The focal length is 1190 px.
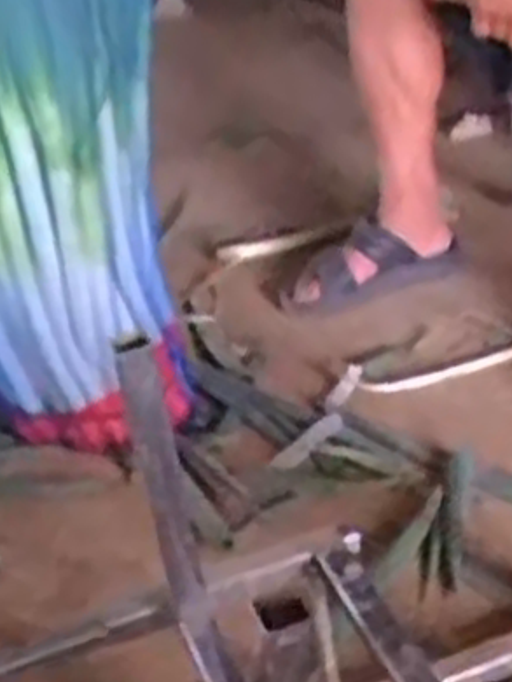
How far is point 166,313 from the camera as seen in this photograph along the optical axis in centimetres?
146.0

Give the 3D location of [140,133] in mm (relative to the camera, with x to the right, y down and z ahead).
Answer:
(-128, -227, 1345)

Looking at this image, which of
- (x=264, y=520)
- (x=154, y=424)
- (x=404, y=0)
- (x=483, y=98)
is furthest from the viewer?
(x=483, y=98)

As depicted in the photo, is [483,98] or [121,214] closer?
[121,214]

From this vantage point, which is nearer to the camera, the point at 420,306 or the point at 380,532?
the point at 380,532

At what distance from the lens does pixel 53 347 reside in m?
1.375

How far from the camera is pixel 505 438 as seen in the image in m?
1.472

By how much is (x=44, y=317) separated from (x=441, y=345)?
1.871 ft

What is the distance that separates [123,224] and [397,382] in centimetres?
41.9

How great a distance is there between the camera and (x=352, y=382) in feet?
4.983

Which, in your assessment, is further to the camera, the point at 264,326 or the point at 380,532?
the point at 264,326

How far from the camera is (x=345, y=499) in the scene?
1309 mm

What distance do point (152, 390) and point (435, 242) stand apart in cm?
106.0

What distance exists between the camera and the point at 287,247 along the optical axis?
6.222ft

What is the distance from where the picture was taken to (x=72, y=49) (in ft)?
3.941

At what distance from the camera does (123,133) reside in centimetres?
131.2

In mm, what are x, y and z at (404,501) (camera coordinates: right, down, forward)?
(166, 179, 1309)

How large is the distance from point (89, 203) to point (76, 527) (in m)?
0.354

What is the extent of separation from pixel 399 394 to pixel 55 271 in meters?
0.462

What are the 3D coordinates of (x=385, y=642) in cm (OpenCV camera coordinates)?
(9.3, 21.7, 83.9)

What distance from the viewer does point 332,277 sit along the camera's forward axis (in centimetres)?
179.2

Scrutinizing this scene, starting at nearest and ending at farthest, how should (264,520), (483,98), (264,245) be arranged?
(264,520) → (264,245) → (483,98)

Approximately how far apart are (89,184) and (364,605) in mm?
615
